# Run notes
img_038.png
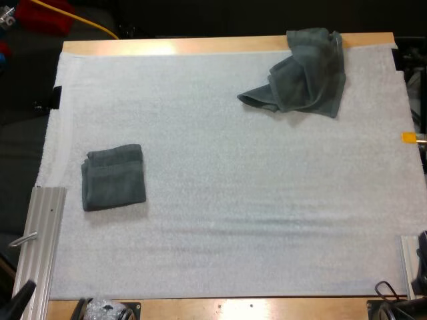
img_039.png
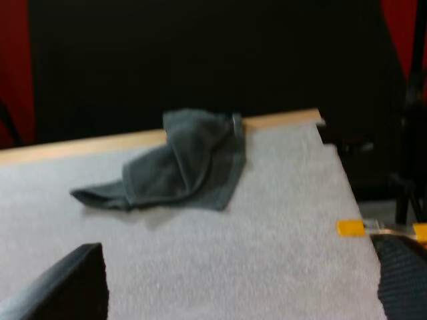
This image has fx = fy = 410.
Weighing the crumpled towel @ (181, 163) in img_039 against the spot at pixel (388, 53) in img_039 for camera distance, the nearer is the crumpled towel @ (181, 163) in img_039.
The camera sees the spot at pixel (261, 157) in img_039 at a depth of 74.9 centimeters.
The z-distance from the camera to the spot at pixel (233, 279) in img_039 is 52.7 centimeters.
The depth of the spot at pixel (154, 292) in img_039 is 53.1 centimeters.
